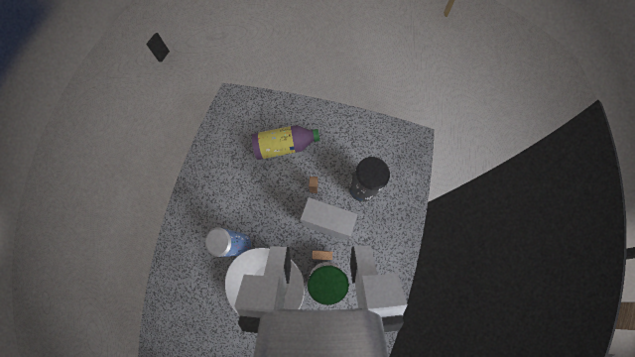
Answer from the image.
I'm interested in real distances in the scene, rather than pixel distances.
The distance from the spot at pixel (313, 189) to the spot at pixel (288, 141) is 12 centimeters.
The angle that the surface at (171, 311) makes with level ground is 0 deg.
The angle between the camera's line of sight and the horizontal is 73 deg.
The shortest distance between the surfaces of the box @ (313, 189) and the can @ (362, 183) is 7 centimeters.
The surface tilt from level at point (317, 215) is 0 deg.
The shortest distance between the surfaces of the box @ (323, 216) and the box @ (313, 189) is 4 centimeters.
